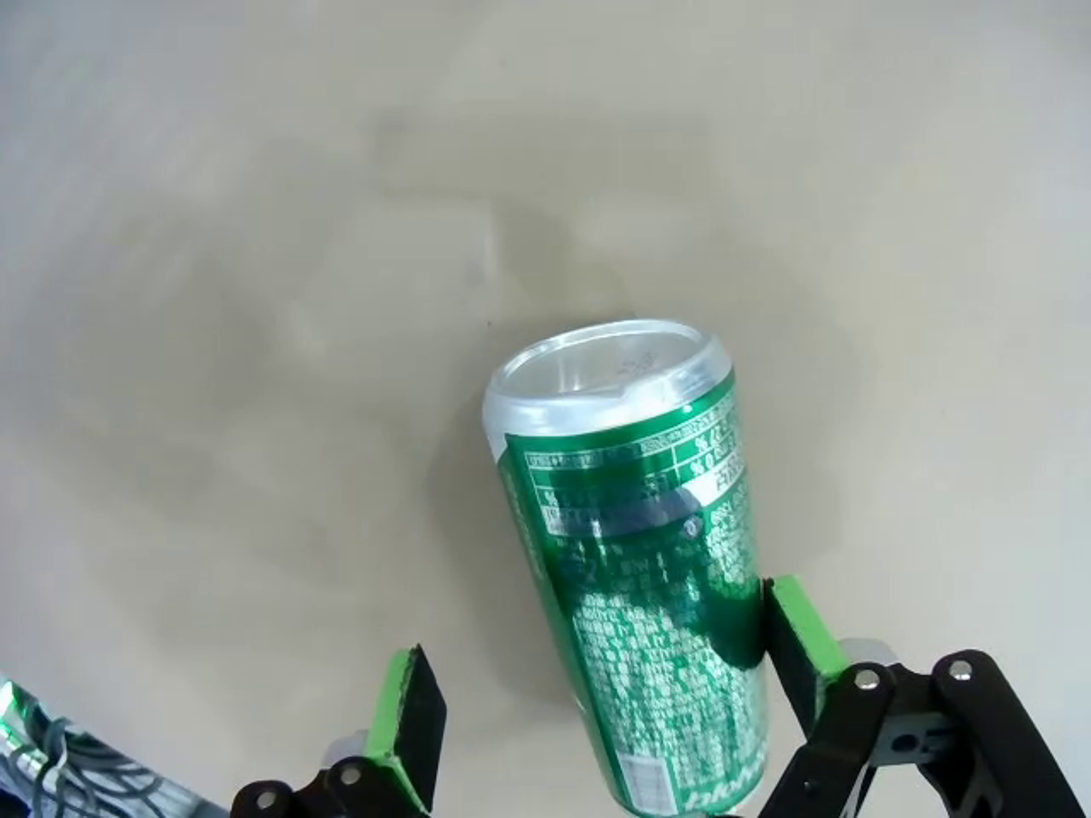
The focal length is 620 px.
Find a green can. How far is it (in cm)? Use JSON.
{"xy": [611, 418], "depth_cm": 10.6}
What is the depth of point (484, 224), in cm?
13.9
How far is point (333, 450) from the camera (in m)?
0.16
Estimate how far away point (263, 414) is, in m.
0.15
